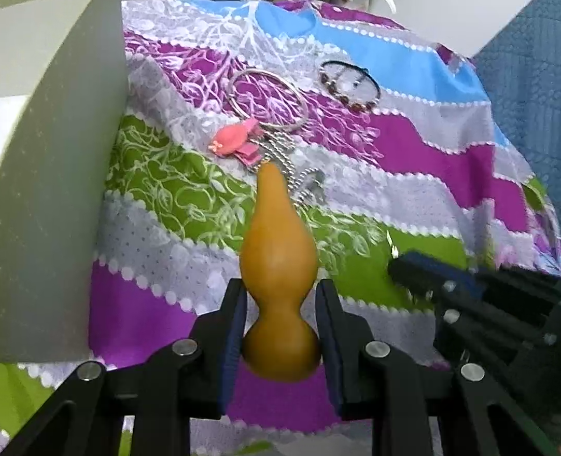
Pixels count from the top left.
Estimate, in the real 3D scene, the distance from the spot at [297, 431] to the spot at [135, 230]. 138 millimeters.
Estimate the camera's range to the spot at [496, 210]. 270 millimeters.
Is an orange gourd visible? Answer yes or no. Yes.
